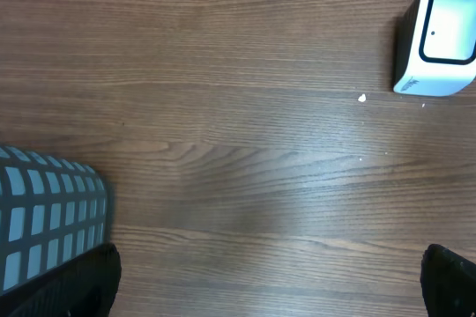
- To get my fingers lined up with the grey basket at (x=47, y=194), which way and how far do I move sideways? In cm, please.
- Left: 19.9 cm
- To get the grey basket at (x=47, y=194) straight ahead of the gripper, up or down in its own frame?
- Down
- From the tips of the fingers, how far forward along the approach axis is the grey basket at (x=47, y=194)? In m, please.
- Approximately 0.145 m
